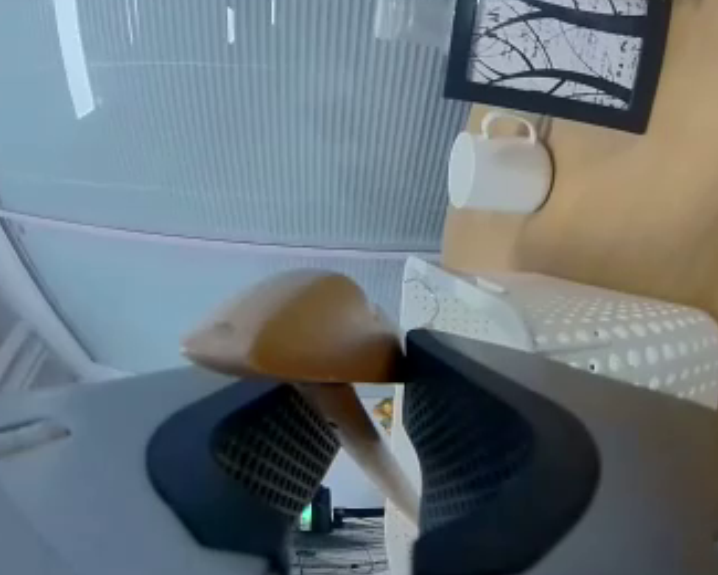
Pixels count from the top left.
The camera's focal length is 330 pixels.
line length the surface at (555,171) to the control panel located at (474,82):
No control panel visible.
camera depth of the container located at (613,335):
120 millimeters.
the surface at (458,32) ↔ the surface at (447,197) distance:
708 millimeters.
